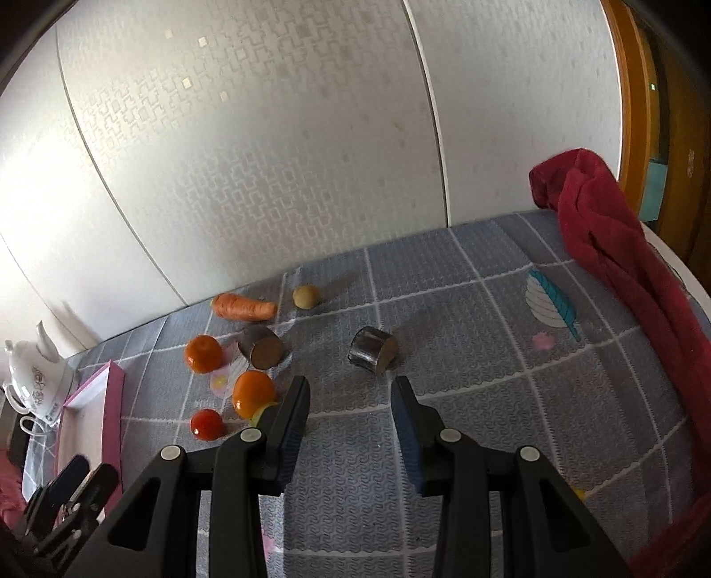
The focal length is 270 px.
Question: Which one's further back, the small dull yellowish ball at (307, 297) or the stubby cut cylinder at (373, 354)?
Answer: small dull yellowish ball

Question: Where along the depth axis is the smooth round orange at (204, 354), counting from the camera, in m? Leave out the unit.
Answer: 0.244

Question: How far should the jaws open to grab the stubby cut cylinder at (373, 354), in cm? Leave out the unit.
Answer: 3.8

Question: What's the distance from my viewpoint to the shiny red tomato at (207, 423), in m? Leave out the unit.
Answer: 0.194

